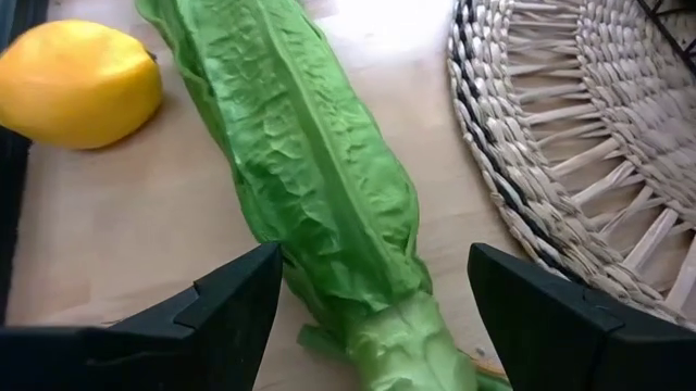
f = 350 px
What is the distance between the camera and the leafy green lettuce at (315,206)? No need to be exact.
11 centimeters

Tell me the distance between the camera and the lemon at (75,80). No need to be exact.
15 centimeters

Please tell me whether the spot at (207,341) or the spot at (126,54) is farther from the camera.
the spot at (126,54)

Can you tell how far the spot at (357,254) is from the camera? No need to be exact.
10 centimeters

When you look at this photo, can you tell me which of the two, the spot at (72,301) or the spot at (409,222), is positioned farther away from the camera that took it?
the spot at (72,301)

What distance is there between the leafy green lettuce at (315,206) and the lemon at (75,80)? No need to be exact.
12 centimeters

